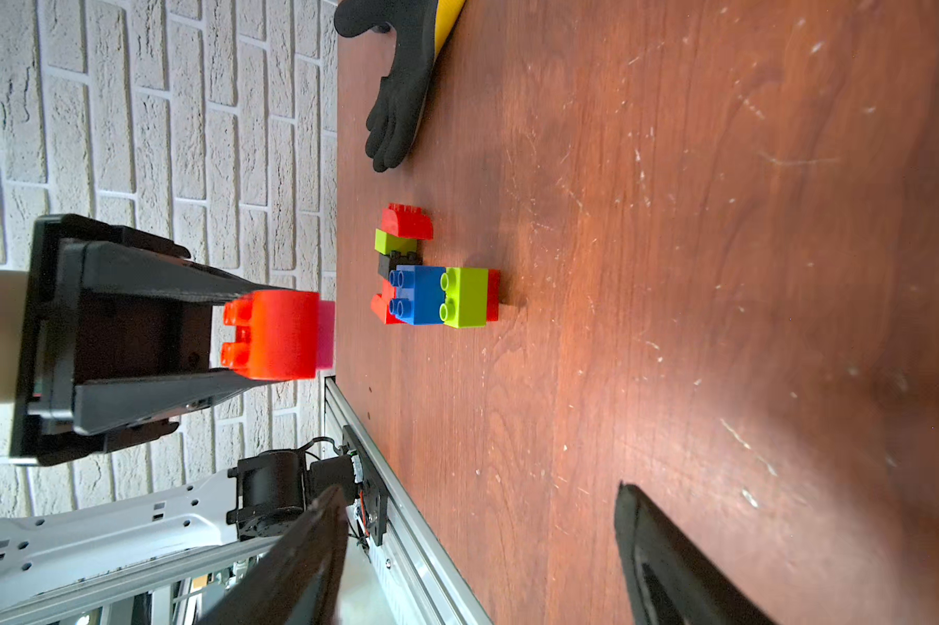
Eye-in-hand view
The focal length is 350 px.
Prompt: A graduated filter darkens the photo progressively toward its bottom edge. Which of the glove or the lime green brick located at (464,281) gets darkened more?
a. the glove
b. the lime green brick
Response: b

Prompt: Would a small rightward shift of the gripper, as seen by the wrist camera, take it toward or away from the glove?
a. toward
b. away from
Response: b

